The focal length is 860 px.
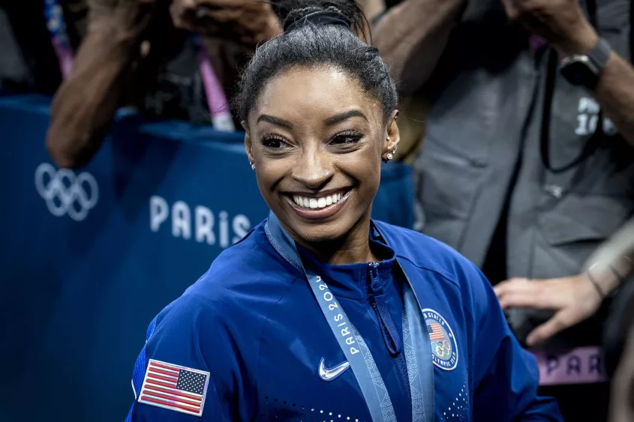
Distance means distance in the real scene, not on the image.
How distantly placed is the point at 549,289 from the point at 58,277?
1782 millimetres

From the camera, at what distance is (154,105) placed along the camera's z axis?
113 inches

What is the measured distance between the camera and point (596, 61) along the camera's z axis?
1939 mm

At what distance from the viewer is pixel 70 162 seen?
107 inches

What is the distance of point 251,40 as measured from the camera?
2232 mm

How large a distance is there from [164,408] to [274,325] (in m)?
0.20

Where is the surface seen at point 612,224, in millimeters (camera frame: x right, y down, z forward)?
(722, 33, 2096)

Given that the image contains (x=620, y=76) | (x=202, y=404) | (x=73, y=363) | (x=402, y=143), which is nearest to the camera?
(x=202, y=404)

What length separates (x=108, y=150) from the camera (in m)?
2.79

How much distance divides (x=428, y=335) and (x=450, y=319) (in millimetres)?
91

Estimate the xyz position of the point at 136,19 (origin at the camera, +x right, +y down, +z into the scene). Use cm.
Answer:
(-54, -57, 256)

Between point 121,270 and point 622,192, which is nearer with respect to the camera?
point 622,192

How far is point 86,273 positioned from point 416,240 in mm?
1681

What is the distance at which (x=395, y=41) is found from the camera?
7.15 ft

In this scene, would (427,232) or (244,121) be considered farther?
(427,232)

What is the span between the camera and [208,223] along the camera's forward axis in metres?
2.48

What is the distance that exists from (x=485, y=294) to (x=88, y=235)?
1.71m

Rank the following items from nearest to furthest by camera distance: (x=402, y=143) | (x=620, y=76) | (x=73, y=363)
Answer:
1. (x=620, y=76)
2. (x=402, y=143)
3. (x=73, y=363)

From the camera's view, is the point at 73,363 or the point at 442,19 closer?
the point at 442,19

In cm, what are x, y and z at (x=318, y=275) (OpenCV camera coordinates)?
(0, 10, 136)

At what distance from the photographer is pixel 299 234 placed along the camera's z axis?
1.36m

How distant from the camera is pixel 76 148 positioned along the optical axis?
2.66 meters

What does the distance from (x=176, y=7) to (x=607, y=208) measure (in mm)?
1215
